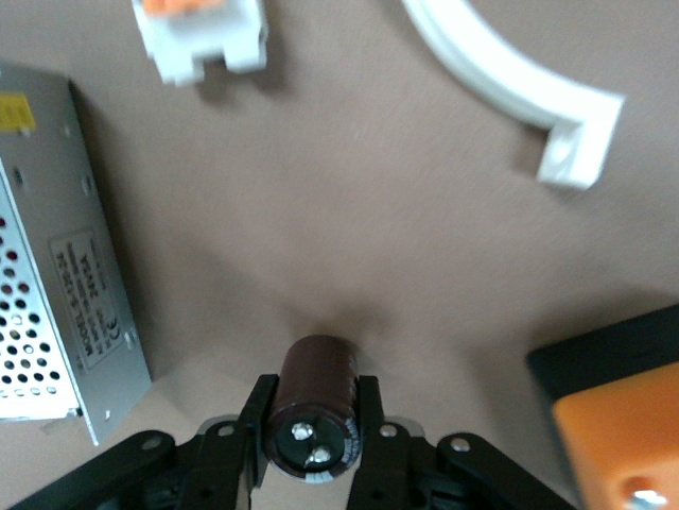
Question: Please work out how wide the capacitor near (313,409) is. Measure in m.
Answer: 0.026

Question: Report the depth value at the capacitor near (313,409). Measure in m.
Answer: 0.124

